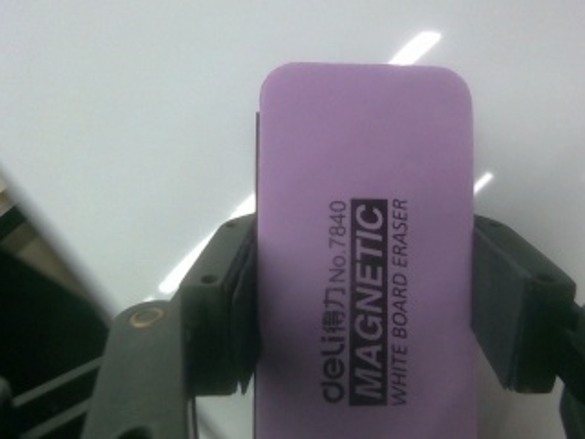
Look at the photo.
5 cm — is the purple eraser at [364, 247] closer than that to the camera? no
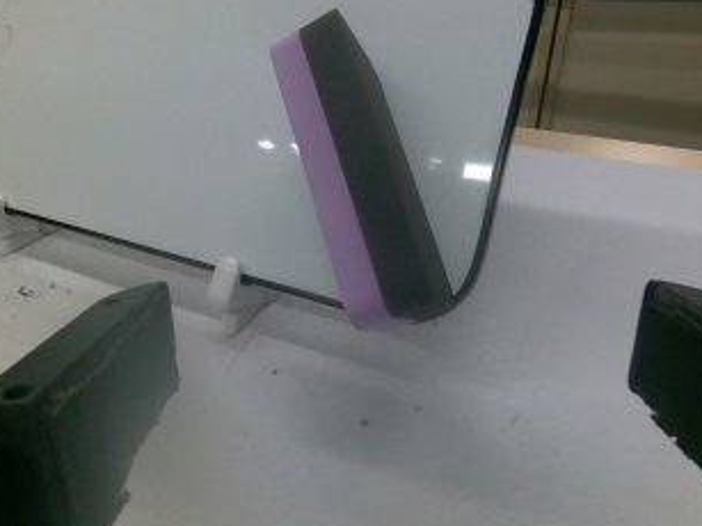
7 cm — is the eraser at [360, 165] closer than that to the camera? no
